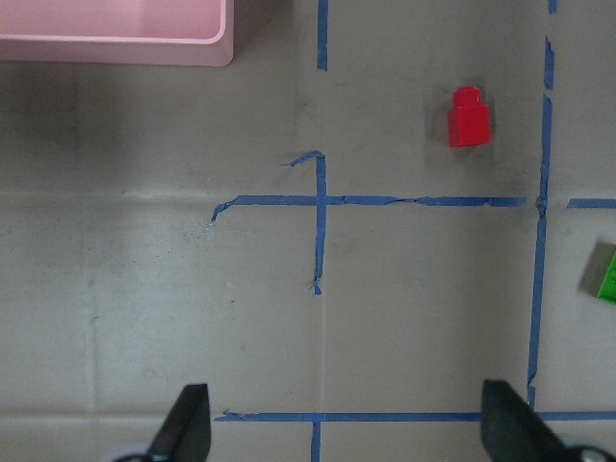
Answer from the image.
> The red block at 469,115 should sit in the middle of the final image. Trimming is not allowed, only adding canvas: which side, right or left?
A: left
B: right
B
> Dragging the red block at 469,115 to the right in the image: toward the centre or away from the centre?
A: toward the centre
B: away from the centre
B
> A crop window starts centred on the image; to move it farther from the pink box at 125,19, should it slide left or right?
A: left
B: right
B
